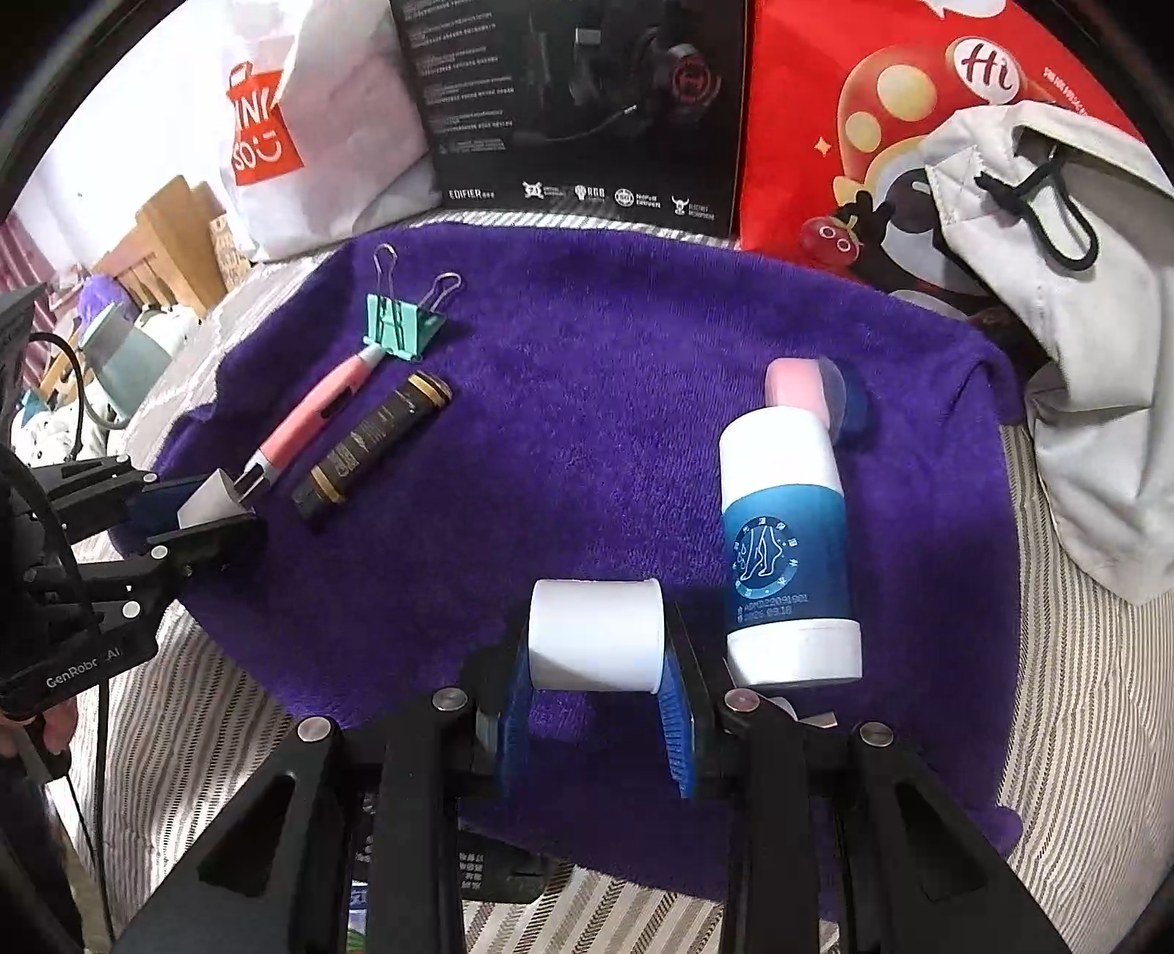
What's the camera's distance to the white roll at <596, 637>? Answer in a sentence.
Answer: The white roll at <596, 637> appears at a camera distance of 99 millimetres.
Width across the white roll at <596, 637>, please. Answer in a sentence.
Answer: The estimated width of the white roll at <596, 637> is 31 millimetres.
Roughly how far is the small white cap at <792, 650> from the white roll at <596, 637> in the actual scene? Answer in a sentence.
Answer: The Euclidean distance from the small white cap at <792, 650> to the white roll at <596, 637> measures 45 millimetres.
Let me know the depth of the small white cap at <792, 650>. Answer in a sentence.
Answer: Looking through the camera, the small white cap at <792, 650> is about 90 millimetres away.
